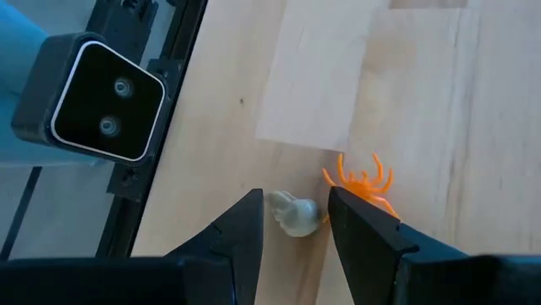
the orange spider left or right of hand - Right
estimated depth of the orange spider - 11.0 cm
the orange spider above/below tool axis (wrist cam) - Up: 0.4 cm
